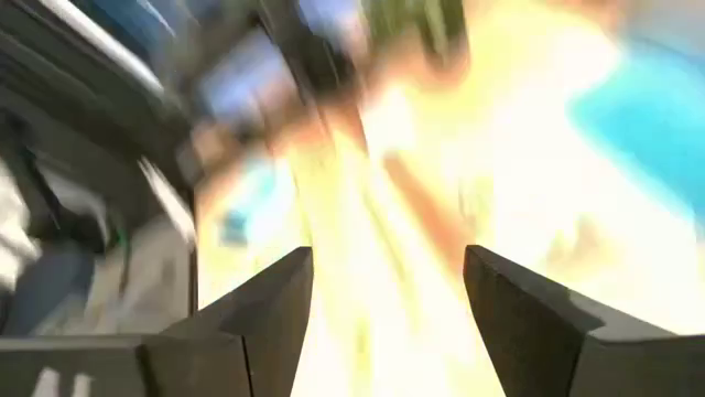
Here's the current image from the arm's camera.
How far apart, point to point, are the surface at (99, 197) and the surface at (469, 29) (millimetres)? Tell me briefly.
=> I get 819 mm.
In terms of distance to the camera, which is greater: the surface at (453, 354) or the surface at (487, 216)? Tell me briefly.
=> The surface at (487, 216) is farther.
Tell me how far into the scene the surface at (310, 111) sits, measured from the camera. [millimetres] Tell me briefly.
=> Approximately 709 mm.
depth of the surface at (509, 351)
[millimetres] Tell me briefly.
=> Around 81 mm.
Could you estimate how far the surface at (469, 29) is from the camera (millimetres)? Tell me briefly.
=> The depth is 620 mm.
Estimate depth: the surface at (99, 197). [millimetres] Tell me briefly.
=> Roughly 759 mm.
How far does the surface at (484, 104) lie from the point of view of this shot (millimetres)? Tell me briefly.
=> Estimated at 512 mm.
